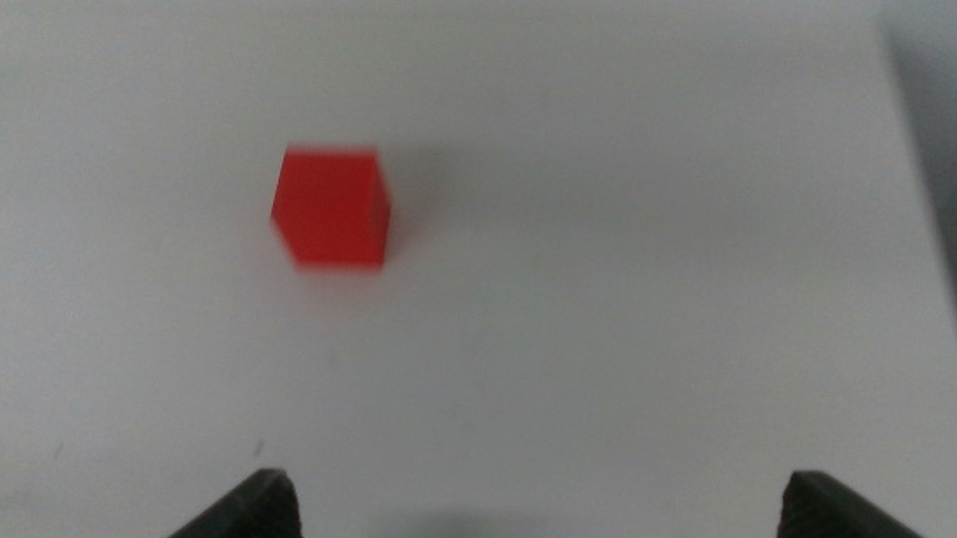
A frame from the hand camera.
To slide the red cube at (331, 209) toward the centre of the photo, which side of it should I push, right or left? left
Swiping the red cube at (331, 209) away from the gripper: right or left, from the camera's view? left
